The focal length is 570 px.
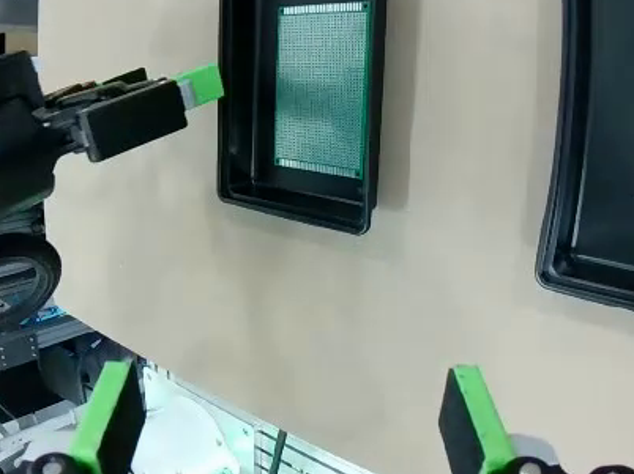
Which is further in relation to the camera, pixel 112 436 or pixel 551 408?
pixel 551 408

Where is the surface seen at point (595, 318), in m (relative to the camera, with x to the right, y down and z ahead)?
(0.165, 0.049, 0.304)

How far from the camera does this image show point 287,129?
41.3 cm

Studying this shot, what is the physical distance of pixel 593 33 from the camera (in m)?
0.27

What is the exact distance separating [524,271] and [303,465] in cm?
45.6

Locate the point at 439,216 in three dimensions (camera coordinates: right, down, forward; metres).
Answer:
(0.078, -0.013, 0.355)

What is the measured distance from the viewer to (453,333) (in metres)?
0.36

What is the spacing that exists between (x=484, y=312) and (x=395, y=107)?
0.14 metres

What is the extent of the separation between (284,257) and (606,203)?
245 mm

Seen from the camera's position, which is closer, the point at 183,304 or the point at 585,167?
the point at 585,167

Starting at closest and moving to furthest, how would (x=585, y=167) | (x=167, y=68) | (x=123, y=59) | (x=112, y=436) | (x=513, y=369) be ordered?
(x=112, y=436), (x=585, y=167), (x=513, y=369), (x=167, y=68), (x=123, y=59)

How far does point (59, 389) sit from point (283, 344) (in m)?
2.27

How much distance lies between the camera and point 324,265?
1.377ft

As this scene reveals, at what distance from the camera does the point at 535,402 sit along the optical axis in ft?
1.10

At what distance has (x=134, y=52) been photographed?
1.666ft

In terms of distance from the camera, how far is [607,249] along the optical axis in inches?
11.44

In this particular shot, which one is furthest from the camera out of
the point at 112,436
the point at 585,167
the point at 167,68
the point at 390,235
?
the point at 167,68

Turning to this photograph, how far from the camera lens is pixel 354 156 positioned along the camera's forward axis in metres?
0.38

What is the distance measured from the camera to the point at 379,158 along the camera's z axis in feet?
1.23

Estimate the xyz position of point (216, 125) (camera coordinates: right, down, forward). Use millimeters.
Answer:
(-83, -93, 459)

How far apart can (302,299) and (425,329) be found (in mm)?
106

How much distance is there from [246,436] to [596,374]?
53.1cm

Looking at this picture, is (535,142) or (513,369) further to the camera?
(513,369)
